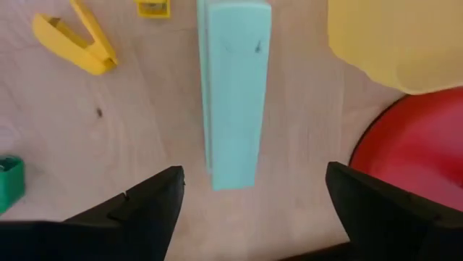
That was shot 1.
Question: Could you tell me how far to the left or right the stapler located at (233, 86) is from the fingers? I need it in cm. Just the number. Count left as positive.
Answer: 1.0

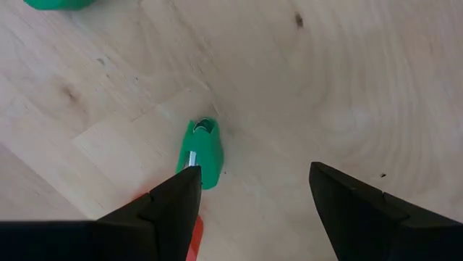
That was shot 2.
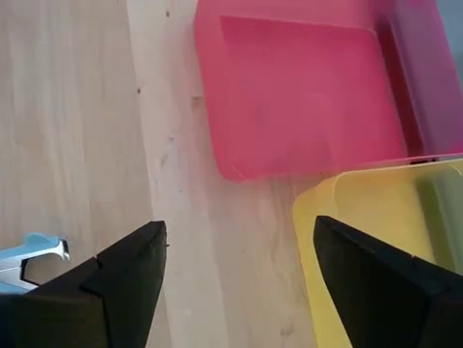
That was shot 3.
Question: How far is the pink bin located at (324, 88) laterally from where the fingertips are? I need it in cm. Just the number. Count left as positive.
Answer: -11.4

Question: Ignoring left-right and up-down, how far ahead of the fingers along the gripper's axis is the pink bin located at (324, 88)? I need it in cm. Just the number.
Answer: 25.4

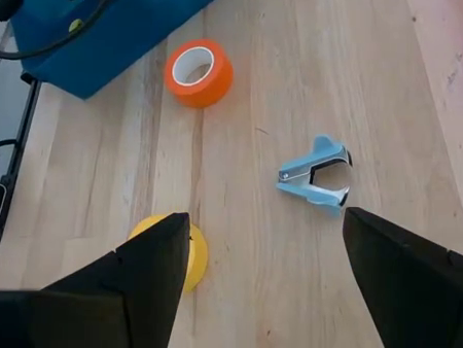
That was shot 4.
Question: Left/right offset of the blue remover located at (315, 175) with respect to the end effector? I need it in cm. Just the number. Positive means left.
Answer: -5.1

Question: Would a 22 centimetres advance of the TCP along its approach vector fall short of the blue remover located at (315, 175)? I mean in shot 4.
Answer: no

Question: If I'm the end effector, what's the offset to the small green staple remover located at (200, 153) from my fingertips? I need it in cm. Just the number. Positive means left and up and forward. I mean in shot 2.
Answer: [2.7, 0.2, 1.6]

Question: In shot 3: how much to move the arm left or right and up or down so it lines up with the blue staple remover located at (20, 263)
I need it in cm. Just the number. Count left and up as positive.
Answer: [13.3, -6.8]

